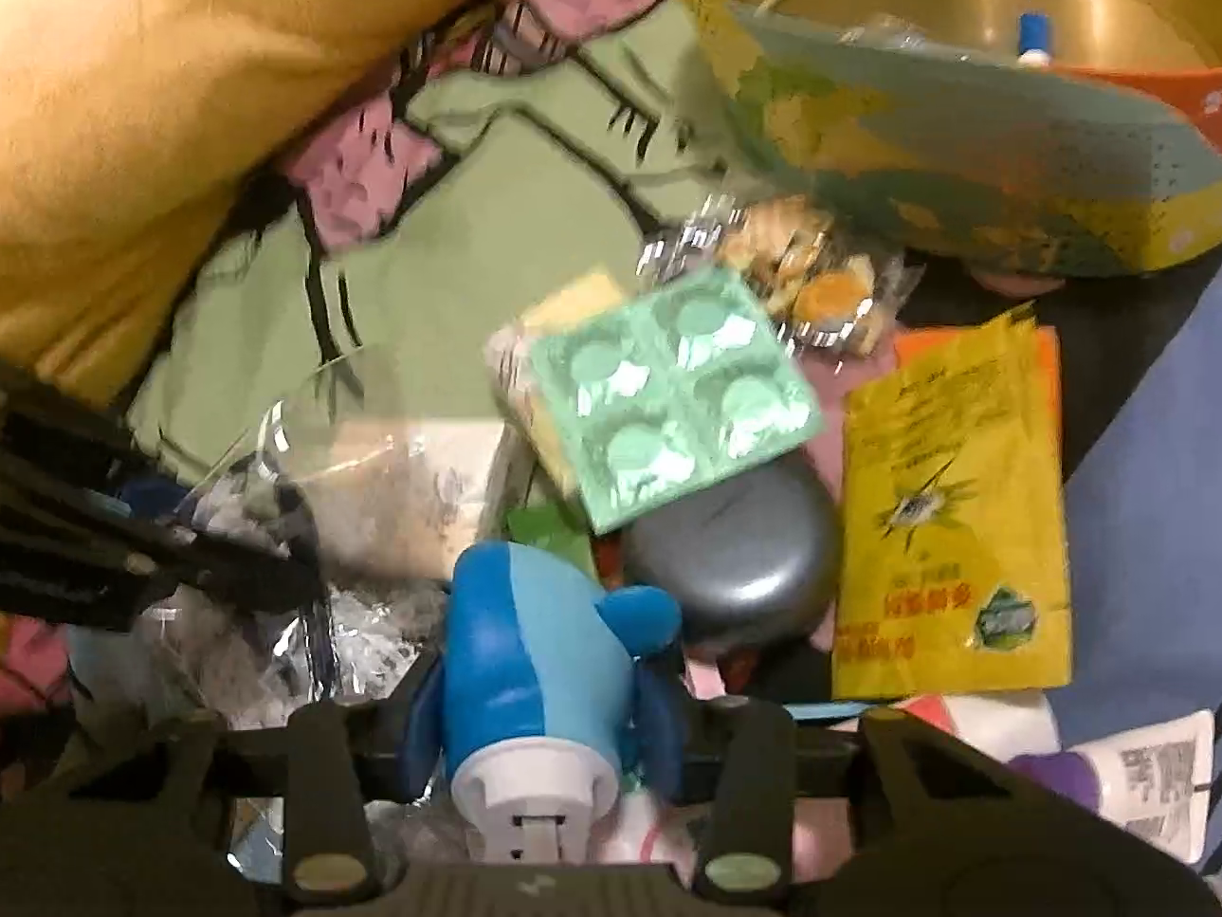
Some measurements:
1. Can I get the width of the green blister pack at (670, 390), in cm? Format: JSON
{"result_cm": 7.0}
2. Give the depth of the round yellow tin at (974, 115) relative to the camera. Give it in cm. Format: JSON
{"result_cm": 14.4}
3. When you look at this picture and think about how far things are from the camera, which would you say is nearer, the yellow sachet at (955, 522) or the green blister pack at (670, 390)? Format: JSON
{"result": "yellow sachet"}
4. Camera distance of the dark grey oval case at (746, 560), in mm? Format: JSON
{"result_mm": 168}
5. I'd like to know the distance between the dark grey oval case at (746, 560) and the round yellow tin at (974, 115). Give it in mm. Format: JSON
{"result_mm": 139}
